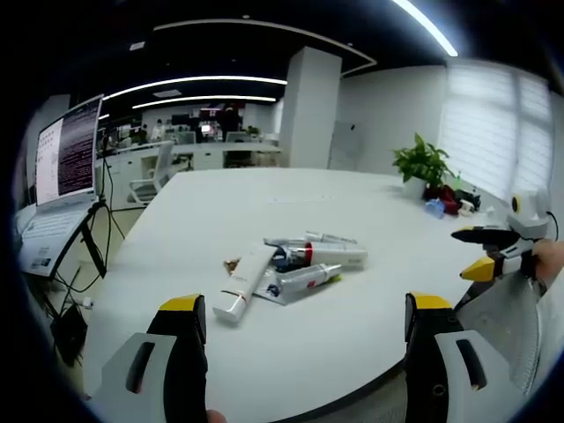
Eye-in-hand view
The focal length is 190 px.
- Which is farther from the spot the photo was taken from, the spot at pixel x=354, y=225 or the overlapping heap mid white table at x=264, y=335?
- The spot at pixel x=354, y=225.
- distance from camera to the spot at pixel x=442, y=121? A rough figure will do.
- 1.6 m.
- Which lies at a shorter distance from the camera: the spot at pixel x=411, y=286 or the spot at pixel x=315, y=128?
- The spot at pixel x=411, y=286.
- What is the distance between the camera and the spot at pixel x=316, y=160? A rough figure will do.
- 3.0 m.
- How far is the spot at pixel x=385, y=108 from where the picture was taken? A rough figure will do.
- 2.3 m.
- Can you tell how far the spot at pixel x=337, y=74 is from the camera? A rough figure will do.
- 2.3 m.
